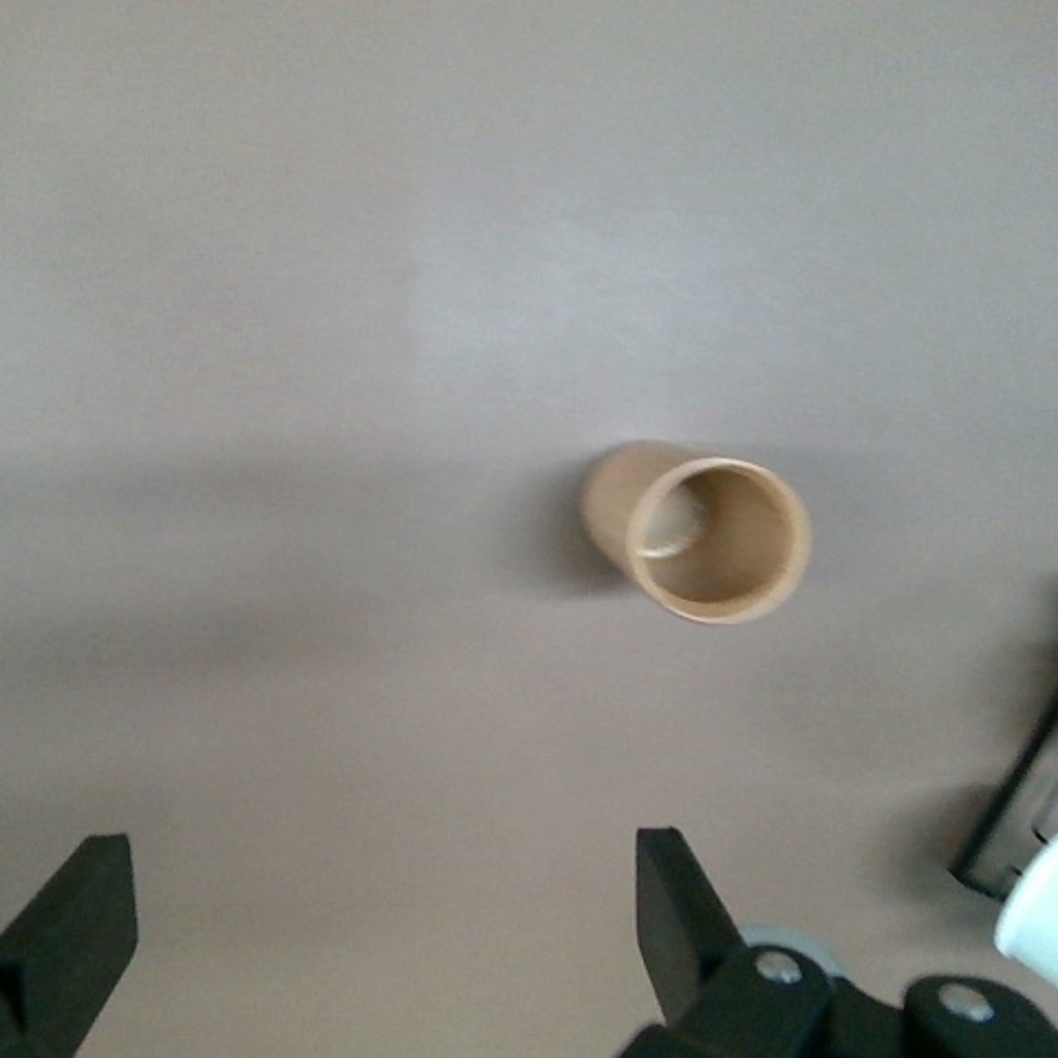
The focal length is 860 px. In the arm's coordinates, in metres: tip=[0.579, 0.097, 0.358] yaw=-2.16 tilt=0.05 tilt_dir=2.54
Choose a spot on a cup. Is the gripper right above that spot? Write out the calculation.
Cup: pixel (708, 530)
Where the gripper would land: (423, 530)
Error right in the picture ≈ 0.171 m
Error up in the picture ≈ 0.000 m
Picture right, in the arm's axes = (cos(yaw), sin(yaw)) = (cos(-2.16), sin(-2.16)) = (-0.556, -0.831)
Picture up, in the arm's axes = (-sin(yaw), cos(yaw)) = (0.831, -0.556)
Move = error right × picture right + error up × picture up = 0.171 × (-0.556, -0.831) + 0.000 × (0.831, -0.556) = (-0.095, -0.142) m
New position = tip + move = (0.579, 0.097) + (-0.095, -0.142) = (0.484, -0.045) m
Distance to move = √((-0.095)² + (-0.142)²) = 0.171 m
Lined up (within 0.02 m)? 0.171 ≥ 0.02, so no
